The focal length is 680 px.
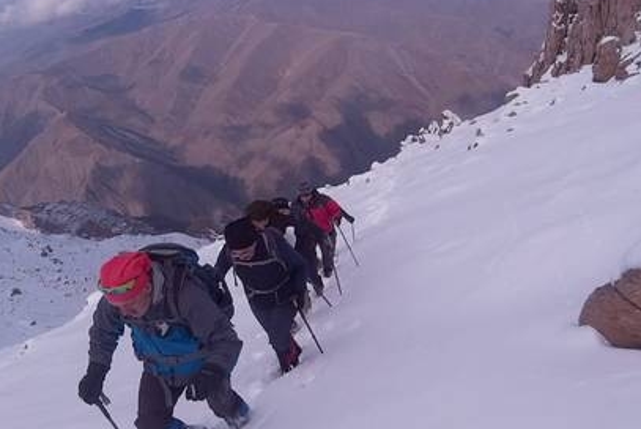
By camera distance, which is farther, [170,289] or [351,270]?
[351,270]

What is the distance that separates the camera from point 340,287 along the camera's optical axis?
38.9 ft

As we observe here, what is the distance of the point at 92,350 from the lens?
247 inches

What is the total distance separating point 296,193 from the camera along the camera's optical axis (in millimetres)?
11637

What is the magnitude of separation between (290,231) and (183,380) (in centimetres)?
679

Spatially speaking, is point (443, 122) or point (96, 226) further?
point (96, 226)

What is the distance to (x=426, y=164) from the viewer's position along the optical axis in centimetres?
2372

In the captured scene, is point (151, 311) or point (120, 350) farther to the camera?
point (120, 350)

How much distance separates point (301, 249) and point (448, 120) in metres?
29.0

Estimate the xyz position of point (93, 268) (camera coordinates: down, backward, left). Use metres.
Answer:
(3.38, -41.99, 14.08)

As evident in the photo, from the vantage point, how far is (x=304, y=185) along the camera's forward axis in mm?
11461

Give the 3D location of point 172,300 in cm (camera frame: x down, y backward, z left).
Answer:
(73, -572, 125)

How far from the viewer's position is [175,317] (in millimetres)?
5808

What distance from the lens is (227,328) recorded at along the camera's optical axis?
5909 mm

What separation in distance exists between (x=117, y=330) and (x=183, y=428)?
121 cm

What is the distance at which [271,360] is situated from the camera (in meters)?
9.31

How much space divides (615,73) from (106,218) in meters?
58.5

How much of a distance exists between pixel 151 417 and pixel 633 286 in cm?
437

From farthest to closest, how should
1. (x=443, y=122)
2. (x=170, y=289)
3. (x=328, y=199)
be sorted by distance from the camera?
(x=443, y=122), (x=328, y=199), (x=170, y=289)

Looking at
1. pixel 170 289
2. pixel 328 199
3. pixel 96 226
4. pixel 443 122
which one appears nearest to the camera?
pixel 170 289

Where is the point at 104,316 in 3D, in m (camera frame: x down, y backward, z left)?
(0.92, -6.09, 1.95)

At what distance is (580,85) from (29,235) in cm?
3735

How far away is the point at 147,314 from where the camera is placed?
578 cm
